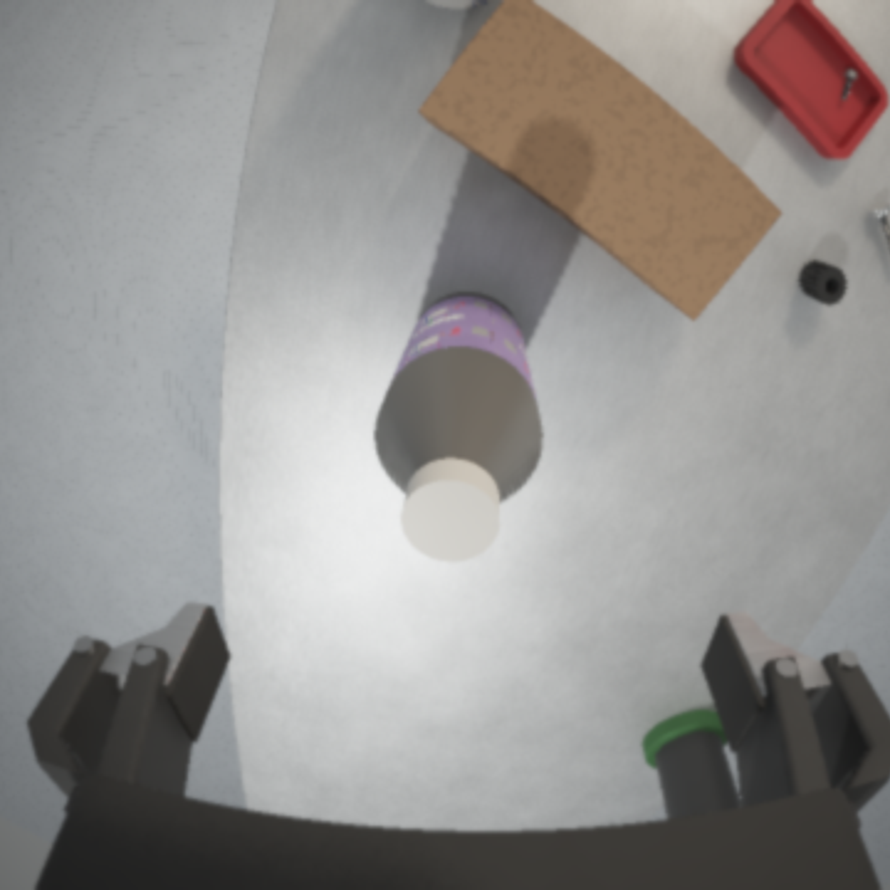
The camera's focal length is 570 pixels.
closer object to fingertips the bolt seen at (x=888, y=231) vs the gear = The gear
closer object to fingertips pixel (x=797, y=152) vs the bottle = The bottle
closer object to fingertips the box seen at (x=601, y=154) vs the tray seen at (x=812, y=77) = The box
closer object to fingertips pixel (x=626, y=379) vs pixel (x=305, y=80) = Pixel (x=626, y=379)
